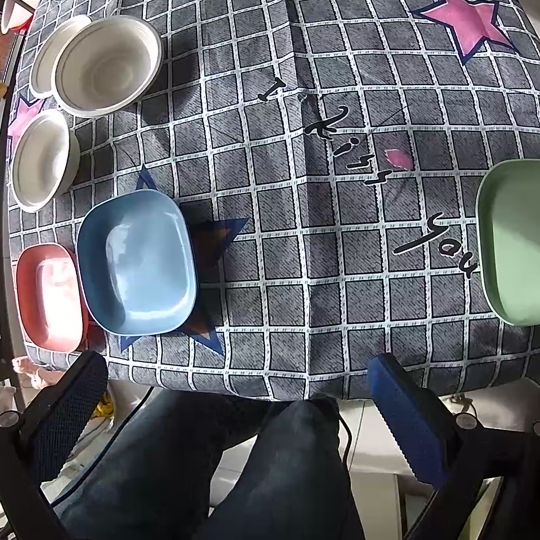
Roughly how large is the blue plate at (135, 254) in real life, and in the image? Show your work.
Actual size ~ 15.1 cm
Opposite edges: (123, 195), (148, 334)
Apparent size = sqrt((148 - 123)**2 + (334 - 195)**2) = 141 px
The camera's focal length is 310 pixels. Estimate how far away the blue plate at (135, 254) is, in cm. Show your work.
Depth = focal length * actual size / apparent size = 310 * 15.1 / 141 = 33.2 cm
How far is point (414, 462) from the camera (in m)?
0.07
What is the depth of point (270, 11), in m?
0.26
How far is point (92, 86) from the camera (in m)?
0.31
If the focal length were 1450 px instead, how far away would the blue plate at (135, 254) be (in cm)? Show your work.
Depth = focal length * actual size / apparent size = 1450 * 15.1 / 141 = 155.3 cm
